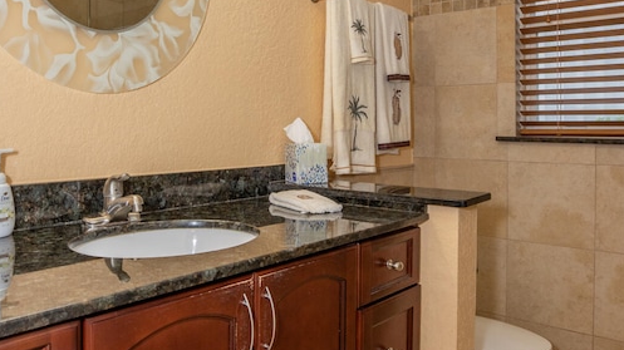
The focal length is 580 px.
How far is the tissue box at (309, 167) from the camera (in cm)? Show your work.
Opposite edges: (306, 143), (306, 187)
Actual size: about 14.6 cm
Apparent size = 187 - 143 = 44 px
Distance from the camera = focal length * actual size / apparent size = 580 * 14.6 / 44 = 192.5 cm
